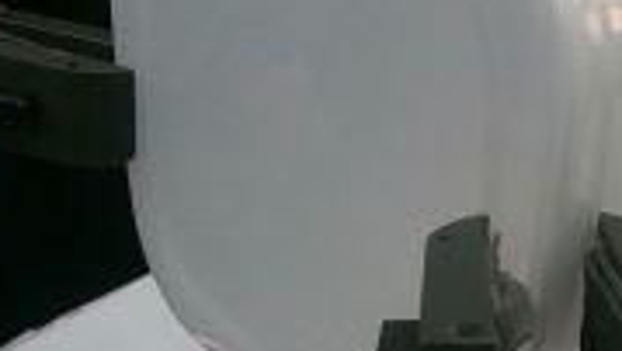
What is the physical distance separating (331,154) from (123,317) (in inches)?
17.74

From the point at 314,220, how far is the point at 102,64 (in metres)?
0.06

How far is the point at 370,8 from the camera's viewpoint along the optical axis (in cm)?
12.9

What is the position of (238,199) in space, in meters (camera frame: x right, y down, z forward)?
(-0.015, 0.006, 0.179)

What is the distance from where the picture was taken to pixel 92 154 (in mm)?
189

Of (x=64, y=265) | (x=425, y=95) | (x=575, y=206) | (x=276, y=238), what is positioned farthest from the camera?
(x=64, y=265)

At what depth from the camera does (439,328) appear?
0.242 ft

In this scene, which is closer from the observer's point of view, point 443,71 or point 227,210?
point 443,71

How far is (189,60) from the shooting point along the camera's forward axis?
0.590ft

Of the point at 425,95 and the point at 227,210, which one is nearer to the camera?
the point at 425,95

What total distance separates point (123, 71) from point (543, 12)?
114 mm

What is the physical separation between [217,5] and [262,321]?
0.07 m

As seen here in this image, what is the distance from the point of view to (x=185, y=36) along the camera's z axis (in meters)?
0.18

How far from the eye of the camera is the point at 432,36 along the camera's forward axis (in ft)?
0.38

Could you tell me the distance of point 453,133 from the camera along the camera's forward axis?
0.12m

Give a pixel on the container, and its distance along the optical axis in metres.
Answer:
(335, 102), 0.146 metres

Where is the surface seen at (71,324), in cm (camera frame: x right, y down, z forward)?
(-16.5, 10.7, 57.5)

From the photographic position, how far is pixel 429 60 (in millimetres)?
119
